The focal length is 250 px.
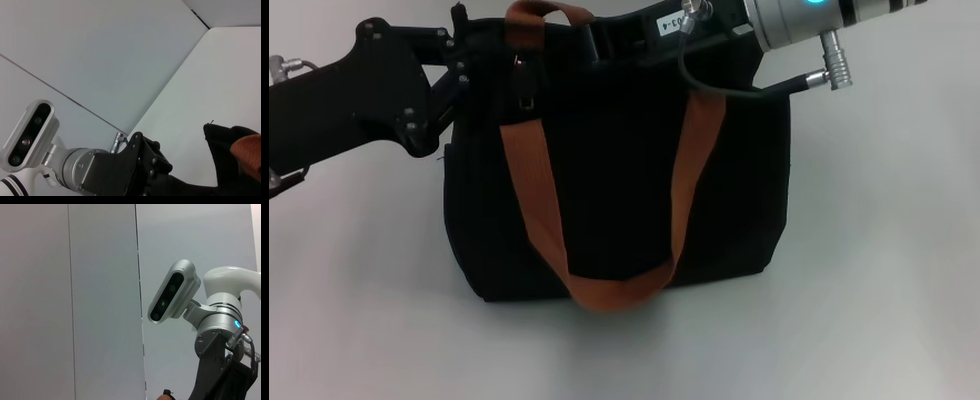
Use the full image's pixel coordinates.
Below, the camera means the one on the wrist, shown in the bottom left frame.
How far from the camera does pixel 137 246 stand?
94.9 cm

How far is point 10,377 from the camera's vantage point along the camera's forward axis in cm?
43.1

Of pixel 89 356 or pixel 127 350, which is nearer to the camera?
pixel 89 356

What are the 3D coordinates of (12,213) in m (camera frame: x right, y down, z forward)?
(-0.216, -0.167, 0.471)

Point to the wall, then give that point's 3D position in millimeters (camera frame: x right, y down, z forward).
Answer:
(81, 285), at (-117, -44, 634)

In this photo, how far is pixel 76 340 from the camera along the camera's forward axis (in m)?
0.598

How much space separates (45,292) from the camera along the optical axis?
519 mm

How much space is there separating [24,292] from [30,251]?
86mm

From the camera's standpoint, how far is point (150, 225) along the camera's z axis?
0.934 meters

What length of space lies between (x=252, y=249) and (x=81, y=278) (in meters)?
0.551

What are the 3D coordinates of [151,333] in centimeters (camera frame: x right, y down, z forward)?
(9.0, 11.2, 92.2)

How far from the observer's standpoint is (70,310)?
1.922 feet

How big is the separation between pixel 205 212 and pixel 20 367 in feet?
2.458

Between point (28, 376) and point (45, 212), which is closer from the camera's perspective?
point (28, 376)

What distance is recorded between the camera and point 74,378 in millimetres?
580

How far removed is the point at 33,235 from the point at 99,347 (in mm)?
330

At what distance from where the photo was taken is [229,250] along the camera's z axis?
0.825 meters

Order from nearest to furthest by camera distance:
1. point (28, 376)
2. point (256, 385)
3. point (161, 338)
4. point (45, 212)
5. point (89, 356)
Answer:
point (28, 376)
point (45, 212)
point (89, 356)
point (256, 385)
point (161, 338)
